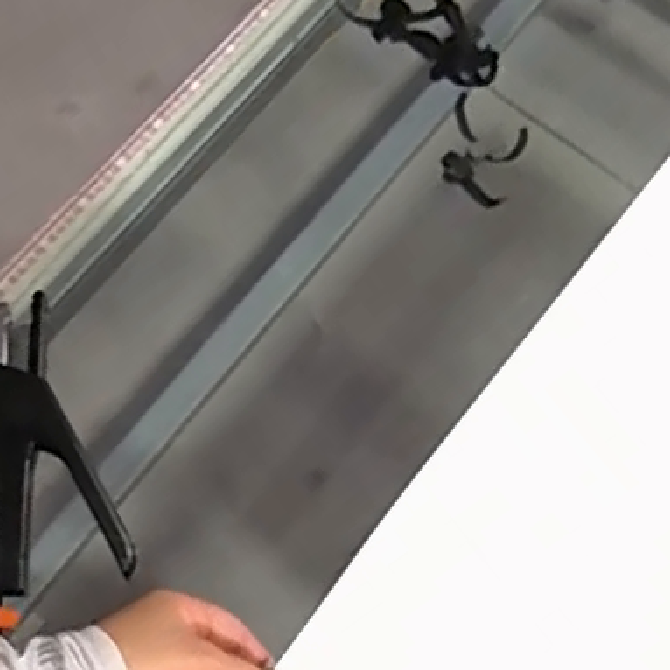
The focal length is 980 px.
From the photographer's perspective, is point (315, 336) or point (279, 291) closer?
point (279, 291)

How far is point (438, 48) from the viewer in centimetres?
63.8

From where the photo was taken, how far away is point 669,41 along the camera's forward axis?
5.329 ft

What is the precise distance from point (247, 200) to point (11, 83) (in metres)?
0.417

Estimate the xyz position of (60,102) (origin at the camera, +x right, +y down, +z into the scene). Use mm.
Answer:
(-422, -354, 1526)

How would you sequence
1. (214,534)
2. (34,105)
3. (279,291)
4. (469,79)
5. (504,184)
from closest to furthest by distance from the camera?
(469,79)
(279,291)
(214,534)
(504,184)
(34,105)

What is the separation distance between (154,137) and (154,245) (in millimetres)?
860

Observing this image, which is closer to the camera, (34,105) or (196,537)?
(196,537)

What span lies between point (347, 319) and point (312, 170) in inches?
8.89

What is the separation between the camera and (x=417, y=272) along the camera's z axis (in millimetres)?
1426

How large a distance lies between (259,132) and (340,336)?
0.320 metres

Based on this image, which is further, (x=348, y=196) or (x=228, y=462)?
(x=228, y=462)

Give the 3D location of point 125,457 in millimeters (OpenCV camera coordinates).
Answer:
(-222, 128, 1016)

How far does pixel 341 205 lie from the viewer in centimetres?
115.3

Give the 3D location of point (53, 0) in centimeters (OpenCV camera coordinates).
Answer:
(-43.3, -50.7, 154.3)

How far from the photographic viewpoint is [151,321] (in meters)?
1.423

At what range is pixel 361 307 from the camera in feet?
4.690

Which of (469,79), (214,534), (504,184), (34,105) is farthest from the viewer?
(34,105)

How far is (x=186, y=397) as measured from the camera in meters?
1.042

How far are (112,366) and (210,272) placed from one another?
0.200 meters

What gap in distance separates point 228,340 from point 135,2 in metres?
0.733

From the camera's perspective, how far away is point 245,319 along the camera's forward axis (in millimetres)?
1096

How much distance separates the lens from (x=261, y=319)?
1.110 meters
